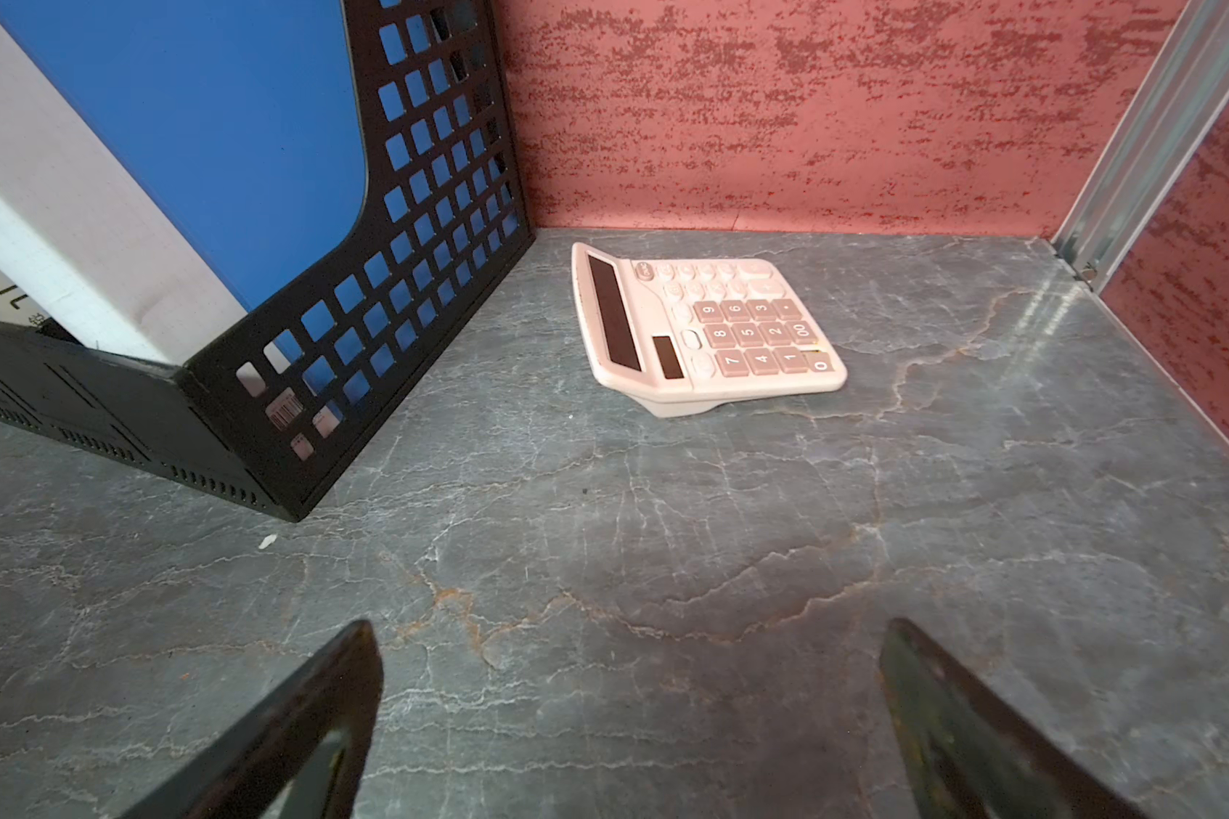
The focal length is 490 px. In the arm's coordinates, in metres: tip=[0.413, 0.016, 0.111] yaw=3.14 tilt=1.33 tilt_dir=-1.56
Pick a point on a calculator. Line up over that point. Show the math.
Calculator: at (701, 333)
Spot straight below the gripper: (652, 789)
Gap right in the image ≈ 0.034 m
Gap up in the image ≈ 0.190 m
Image right, in the arm's axes = (cos(yaw), sin(yaw)) = (cos(3.14), sin(3.14)) = (-1.000, 0.002)
Image up, in the arm's axes = (-sin(yaw), cos(yaw)) = (-0.002, -1.000)
Move = gap right × image right + gap up × image up = 0.034 × (-1.000, 0.002) + 0.190 × (-0.002, -1.000) = (-0.034, -0.190) m
Goal = tip + move = (0.413, 0.016) + (-0.034, -0.190) = (0.379, -0.174) m
Length of the move = √((-0.034)² + (-0.190)²) = 0.193 m
Lined up to begin with (within 0.02 m)? 0.193 ≥ 0.02, so no
